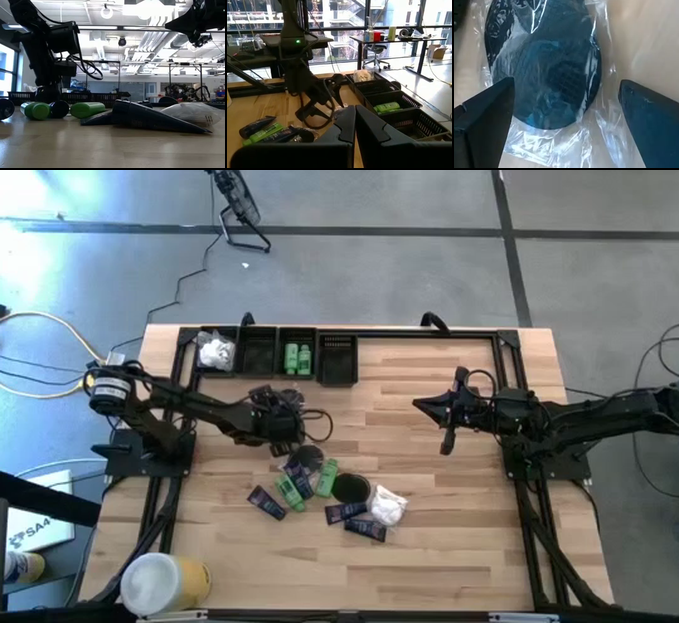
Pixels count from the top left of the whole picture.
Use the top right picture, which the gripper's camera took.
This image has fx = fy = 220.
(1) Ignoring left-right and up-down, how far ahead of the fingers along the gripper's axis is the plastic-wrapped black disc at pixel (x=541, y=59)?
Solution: Approximately 8 millimeters.
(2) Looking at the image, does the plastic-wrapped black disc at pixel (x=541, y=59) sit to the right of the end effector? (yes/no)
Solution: No
